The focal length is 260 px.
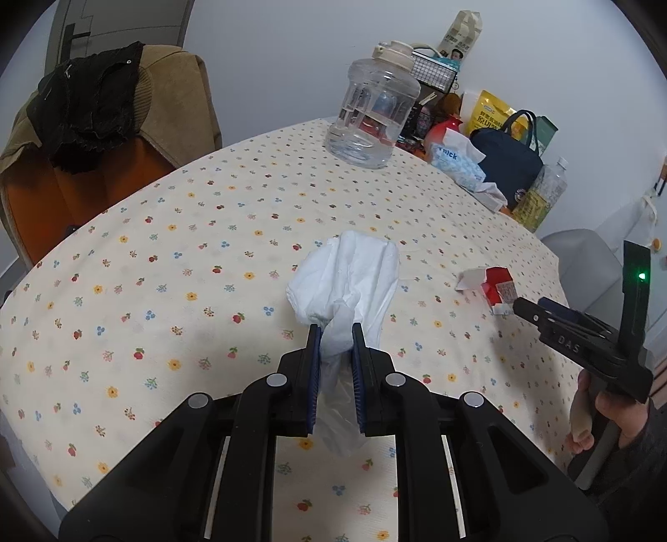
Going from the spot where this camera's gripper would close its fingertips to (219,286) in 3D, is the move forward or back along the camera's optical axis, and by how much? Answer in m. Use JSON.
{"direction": "forward", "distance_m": 0.040}

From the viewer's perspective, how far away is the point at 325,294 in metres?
0.128

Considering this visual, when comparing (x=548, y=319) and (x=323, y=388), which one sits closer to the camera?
(x=323, y=388)

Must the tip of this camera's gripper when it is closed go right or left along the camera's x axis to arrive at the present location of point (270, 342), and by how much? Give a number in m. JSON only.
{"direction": "left", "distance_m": 0.040}

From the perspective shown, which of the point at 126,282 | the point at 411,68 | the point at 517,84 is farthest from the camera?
the point at 517,84

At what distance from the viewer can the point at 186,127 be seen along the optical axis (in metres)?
0.353

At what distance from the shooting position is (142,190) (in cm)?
20.3

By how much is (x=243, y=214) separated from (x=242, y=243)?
0.041m

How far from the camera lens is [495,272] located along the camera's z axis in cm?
23.0

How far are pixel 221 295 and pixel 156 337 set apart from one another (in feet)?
0.182

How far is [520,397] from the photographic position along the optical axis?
0.175 m

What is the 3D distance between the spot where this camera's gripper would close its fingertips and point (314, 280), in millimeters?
29

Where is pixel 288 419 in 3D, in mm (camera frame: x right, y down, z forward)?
(-12, 43, 62)

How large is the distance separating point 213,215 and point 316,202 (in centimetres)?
11.5

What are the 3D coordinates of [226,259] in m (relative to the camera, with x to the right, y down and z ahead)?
(-0.083, -0.006, 0.189)

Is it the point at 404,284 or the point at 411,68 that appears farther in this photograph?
the point at 411,68

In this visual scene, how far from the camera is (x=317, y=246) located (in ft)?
0.756

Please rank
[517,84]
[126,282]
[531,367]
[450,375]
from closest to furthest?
1. [126,282]
2. [450,375]
3. [531,367]
4. [517,84]

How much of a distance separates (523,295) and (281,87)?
1168 mm

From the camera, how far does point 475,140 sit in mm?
572

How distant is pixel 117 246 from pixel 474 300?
13.84 inches

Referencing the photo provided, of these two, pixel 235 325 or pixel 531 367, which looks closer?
pixel 235 325

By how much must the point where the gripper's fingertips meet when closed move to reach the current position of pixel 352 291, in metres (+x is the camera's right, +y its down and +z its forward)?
(0.010, -0.023, -0.003)

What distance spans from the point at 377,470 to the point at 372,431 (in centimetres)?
9.2

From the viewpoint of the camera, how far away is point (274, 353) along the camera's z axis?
0.152m

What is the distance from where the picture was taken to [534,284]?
341 millimetres

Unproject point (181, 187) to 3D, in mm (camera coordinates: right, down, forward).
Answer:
(-159, -84, 226)
